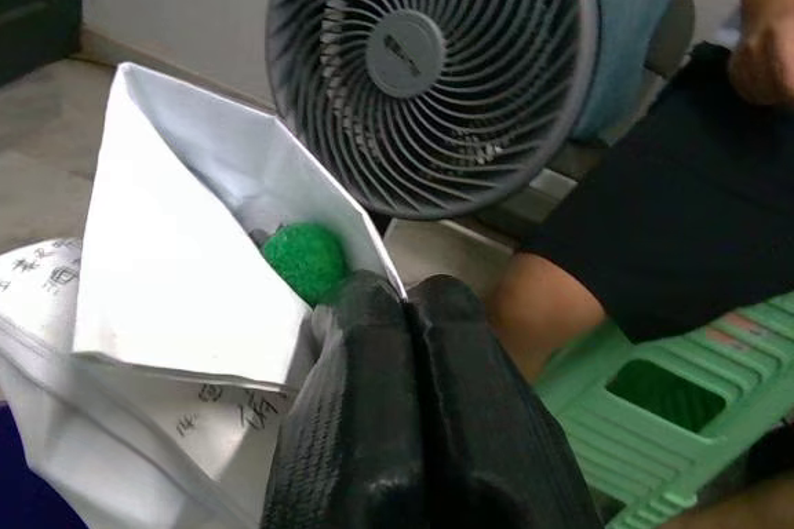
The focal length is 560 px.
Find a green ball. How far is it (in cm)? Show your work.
Position in the image: (305, 252)
Edge pixels: (285, 281), (333, 233)
Span in pixels = sqrt((333 - 285)^2 + (281 - 233)^2) = 68 px
True span ≈ 1.4 cm
Distance from the camera = focal length * true span / span in pixels = 560 * 1.4 / 68 = 11.5 cm
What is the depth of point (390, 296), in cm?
9.6
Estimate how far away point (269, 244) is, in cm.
11.4
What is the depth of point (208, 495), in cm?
9.8
